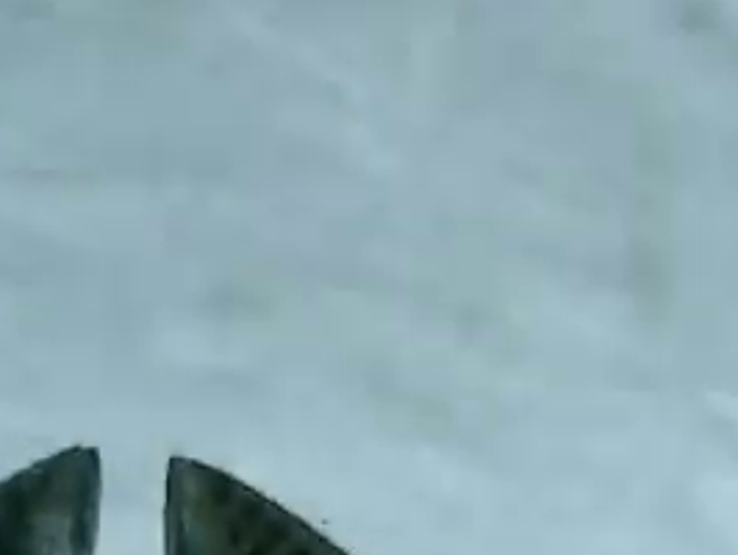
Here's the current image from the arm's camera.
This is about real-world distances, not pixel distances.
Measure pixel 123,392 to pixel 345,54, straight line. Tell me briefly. Straight-line distance, pixel 123,392 to pixel 345,54: 67 mm.
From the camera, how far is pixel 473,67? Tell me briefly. The distance from the camera to pixel 473,67 is 202 mm.
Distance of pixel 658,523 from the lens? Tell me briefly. Pixel 658,523 sits 232 mm from the camera.
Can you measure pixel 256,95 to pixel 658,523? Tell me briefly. Between pixel 256,95 and pixel 658,523, the distance is 106 mm.
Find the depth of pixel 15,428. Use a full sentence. From where the picture was taken, pixel 15,428 is about 206 mm away.
